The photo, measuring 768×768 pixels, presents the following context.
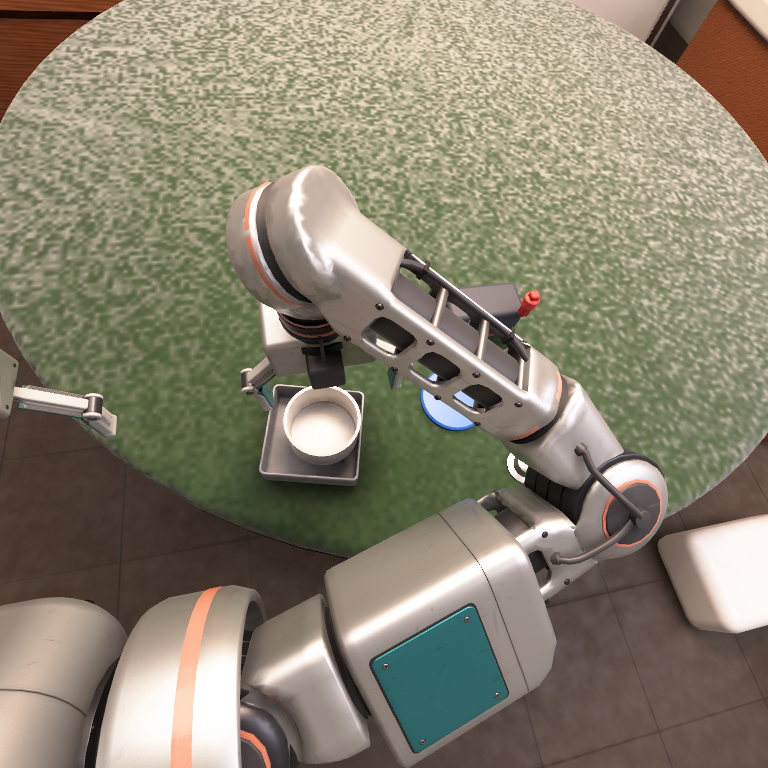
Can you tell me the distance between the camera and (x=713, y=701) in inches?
48.08

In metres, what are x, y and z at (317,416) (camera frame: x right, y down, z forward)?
(-0.098, 0.048, 0.631)

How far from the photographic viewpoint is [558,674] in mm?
1209

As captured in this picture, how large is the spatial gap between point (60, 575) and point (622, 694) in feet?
5.258

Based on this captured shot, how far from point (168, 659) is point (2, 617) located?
14.2 centimetres

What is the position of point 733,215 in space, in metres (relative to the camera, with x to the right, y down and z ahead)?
(0.762, -0.367, 0.934)

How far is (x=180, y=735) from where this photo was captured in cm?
26.4

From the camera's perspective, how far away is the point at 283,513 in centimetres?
57.5

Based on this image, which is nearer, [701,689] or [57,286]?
[57,286]

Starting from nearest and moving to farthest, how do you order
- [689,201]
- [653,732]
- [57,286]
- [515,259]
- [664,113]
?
[57,286] < [515,259] < [689,201] < [664,113] < [653,732]

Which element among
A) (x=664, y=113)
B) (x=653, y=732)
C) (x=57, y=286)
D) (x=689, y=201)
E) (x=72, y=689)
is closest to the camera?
(x=72, y=689)

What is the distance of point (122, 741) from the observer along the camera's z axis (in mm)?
261

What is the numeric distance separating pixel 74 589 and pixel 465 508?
4.222 ft

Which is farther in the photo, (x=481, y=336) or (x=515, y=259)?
(x=515, y=259)

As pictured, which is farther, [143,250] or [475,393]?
[143,250]

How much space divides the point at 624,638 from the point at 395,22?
72.30 inches

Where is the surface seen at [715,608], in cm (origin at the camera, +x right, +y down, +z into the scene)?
(91.7, 62.1, 118.5)

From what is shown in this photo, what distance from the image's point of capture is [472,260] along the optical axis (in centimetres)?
80.0

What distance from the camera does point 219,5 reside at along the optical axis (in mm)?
1072

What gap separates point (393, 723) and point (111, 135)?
1055mm

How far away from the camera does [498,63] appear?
1092 mm

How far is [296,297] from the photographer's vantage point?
0.287 meters

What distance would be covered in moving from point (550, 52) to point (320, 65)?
621 mm
